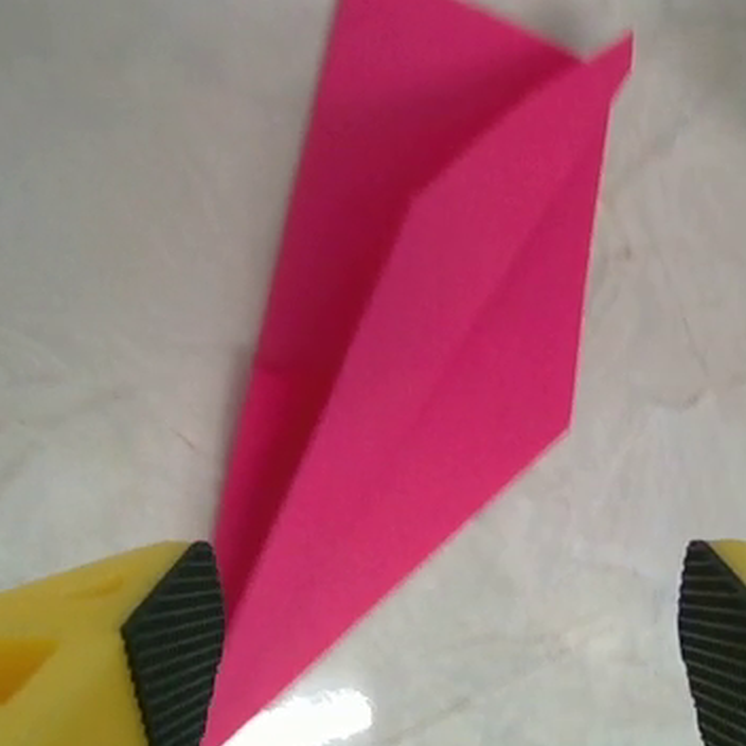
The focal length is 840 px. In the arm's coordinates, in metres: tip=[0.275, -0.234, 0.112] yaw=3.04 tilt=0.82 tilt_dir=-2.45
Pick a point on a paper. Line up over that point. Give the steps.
Paper: pixel (414, 374)
Where the gripper would land: (163, 477)
Gap right in the picture ≈ 0.059 m
Gap up in the picture ≈ 0.020 m
Picture right, in the arm's axes = (cos(yaw), sin(yaw)) = (cos(3.04), sin(3.04)) = (-0.995, 0.101)
Picture up, in the arm's axes = (-sin(yaw), cos(yaw)) = (-0.101, -0.995)
Move = gap right * picture right + gap up * picture up = 0.059 * (-0.995, 0.101) + 0.020 * (-0.101, -0.995) = (-0.061, -0.014) m
Goal = tip + move = (0.275, -0.234) + (-0.061, -0.014) = (0.214, -0.248) m
Distance to move = sqrt((-0.061)^2 + (-0.014)^2) = 0.063 m
Lined up to begin with (within 0.02 m)? 0.063 >= 0.02, so no
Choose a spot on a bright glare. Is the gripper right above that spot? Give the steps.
Bright glare: pixel (299, 723)
Where the gripper would land: (163, 477)
Gap right in the picture ≈ 0.031 m
Gap up in the picture ≈ -0.057 m
Picture right, in the arm's axes = (cos(yaw), sin(yaw)) = (cos(3.04), sin(3.04)) = (-0.995, 0.101)
Picture up, in the arm's axes = (-sin(yaw), cos(yaw)) = (-0.101, -0.995)
Move = gap right * picture right + gap up * picture up = 0.031 * (-0.995, 0.101) + (-0.057) * (-0.101, -0.995) = (-0.025, 0.060) m
Goal = tip + move = (0.275, -0.234) + (-0.025, 0.060) = (0.250, -0.174) m
Distance to move = sqrt((-0.025)^2 + 0.060^2) = 0.065 m
Lined up (within 0.02 m)? 0.065 >= 0.02, so no
